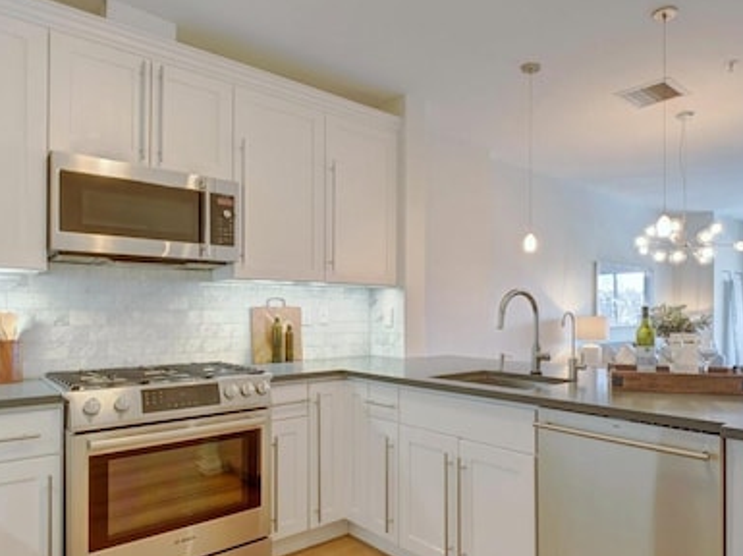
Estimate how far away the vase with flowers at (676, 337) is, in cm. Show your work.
Opposite edges: (680, 304), (680, 371)
Physical size ≈ 28.8 cm
Size in the image = 371 - 304 = 67 px
Focal length ≈ 550 px
Depth = focal length * physical size / size in the image = 550 * 28.8 / 67 = 236.4 cm
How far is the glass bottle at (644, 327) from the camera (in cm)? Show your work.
Opposite edges: (645, 305), (645, 348)
Physical size ≈ 21.7 cm
Size in the image = 348 - 305 = 43 px
Depth = focal length * physical size / size in the image = 550 * 21.7 / 43 = 277.6 cm
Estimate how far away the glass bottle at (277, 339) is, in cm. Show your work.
Opposite edges: (278, 315), (278, 363)
Physical size ≈ 28.7 cm
Size in the image = 363 - 315 = 48 px
Depth = focal length * physical size / size in the image = 550 * 28.7 / 48 = 328.9 cm
